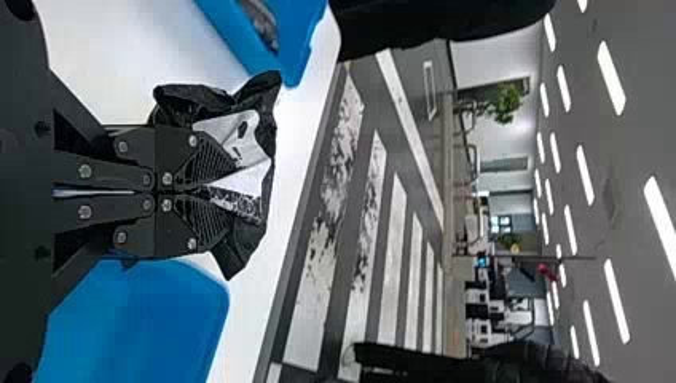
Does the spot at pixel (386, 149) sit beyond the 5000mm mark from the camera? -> No
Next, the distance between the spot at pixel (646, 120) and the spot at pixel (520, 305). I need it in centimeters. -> 642.9
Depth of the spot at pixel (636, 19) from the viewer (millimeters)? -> 4147
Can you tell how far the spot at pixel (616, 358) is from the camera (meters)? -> 5.437
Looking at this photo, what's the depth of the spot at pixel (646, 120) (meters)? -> 4.074
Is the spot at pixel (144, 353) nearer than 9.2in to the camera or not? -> No
